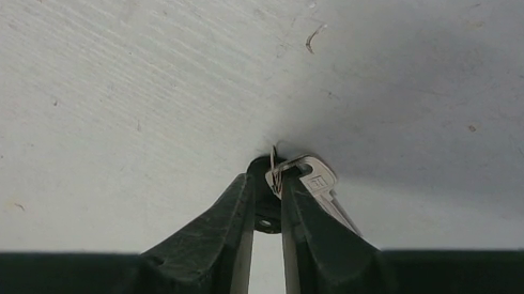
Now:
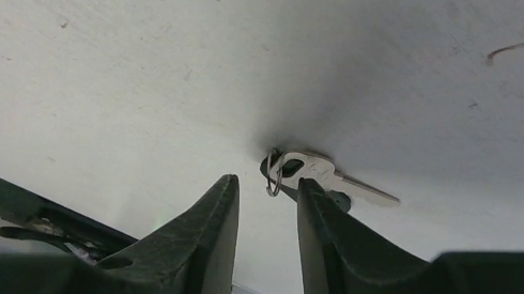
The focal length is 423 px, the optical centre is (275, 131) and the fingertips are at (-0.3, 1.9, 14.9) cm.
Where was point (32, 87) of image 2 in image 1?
[52, 168]
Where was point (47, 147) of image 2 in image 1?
[76, 233]
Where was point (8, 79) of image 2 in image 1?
[36, 165]
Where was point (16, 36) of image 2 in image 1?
[32, 122]
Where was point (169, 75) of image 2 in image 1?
[127, 129]
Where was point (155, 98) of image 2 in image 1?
[127, 156]
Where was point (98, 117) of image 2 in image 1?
[99, 187]
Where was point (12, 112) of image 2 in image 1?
[46, 200]
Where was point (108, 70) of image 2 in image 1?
[91, 136]
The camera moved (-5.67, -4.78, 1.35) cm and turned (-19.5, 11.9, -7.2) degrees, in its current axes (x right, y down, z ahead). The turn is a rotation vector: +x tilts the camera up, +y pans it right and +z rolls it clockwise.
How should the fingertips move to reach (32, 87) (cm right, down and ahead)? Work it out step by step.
In image 1: (52, 168)
Lens distortion: small
With the camera's turn undone = (52, 168) rotated by (19.5, -11.9, 7.2) degrees = (-84, -25)
Parallax in x = -84 - 32 = -116 px
Pixels from centre = -84 - 275 = -359 px
Depth = (focal length * move right - pixels from centre * move ahead) / parallax = (423 * (-5.67) - (-359) * 1.35) / (-116) = (-2398.41 - (-484.65)) / (-116) = -1913.76 / (-116) = 16.5 cm
Right of the camera ≈ -9.6 cm
Down from the camera ≈ -1.8 cm
Offset = (right, down, depth) - fingertips = (-9.6, -1.8, 16.5) - (-0.3, 1.9, 14.9) = (-9.3, -3.7, 1.6) cm
Between the fingers? no
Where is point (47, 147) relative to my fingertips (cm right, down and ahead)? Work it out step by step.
In image 1: (76, 233)
Lens distortion: small
With the camera's turn undone = (76, 233) rotated by (19.5, -11.9, 7.2) degrees = (-45, 56)
Parallax in x = -45 - 47 = -92 px
Pixels from centre = -45 - 275 = -320 px
Depth = (focal length * move right - pixels from centre * move ahead) / parallax = (423 * (-5.67) - (-320) * 1.35) / (-92) = (-2398.41 - (-432)) / (-92) = -1966.41 / (-92) = 21.4 cm
Right of the camera ≈ -11.7 cm
Down from the camera ≈ 0.8 cm
Offset = (right, down, depth) - fingertips = (-11.7, 0.8, 21.4) - (-0.3, 1.9, 14.9) = (-11.4, -1.1, 6.5) cm
Between the fingers? no
